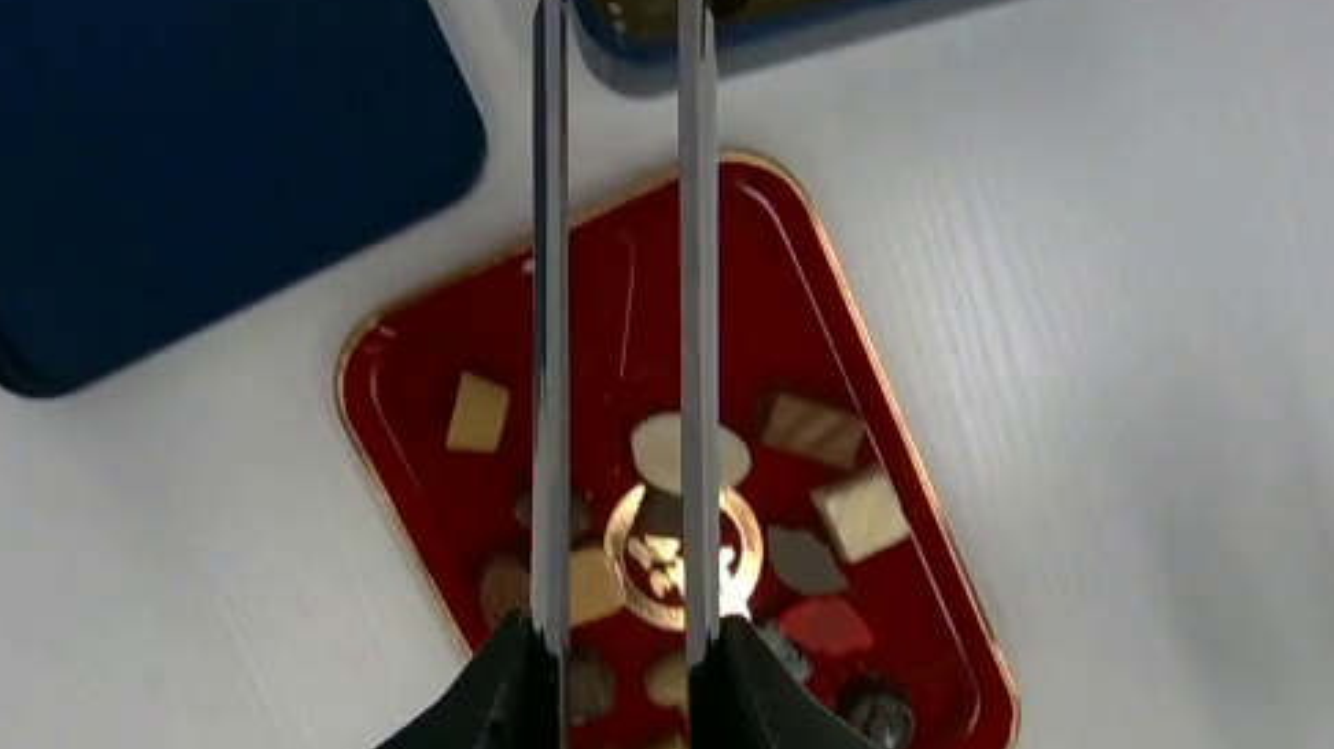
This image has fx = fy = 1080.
The scene depth at the red tray is 370 millimeters.
The dark blue lid located at 138,83 and the red tray located at 791,327 are 230 millimeters apart.
The camera sees the dark blue lid at a depth of 348 millimeters.
The span of the tan square located at 863,519 from edge to edge is 24 millimeters.
The tan square located at 863,519 appears at a camera distance of 367 millimeters.
